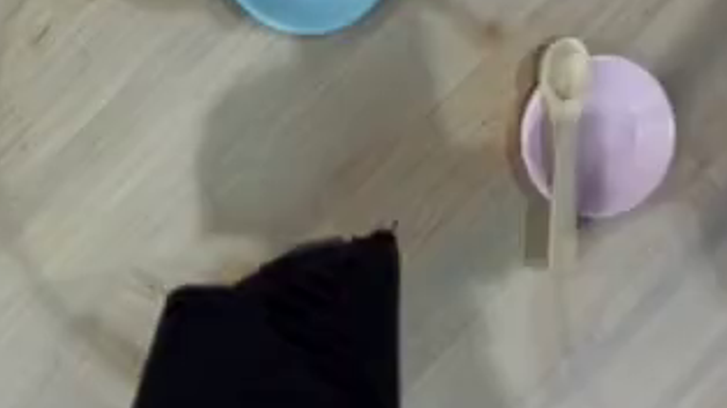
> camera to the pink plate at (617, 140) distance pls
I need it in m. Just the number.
0.415
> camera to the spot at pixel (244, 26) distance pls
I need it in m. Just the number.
0.391
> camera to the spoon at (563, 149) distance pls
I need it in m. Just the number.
0.408
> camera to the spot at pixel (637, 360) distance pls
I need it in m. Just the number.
0.438
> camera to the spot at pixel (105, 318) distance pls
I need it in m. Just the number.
0.400
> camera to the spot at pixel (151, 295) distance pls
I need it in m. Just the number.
0.401
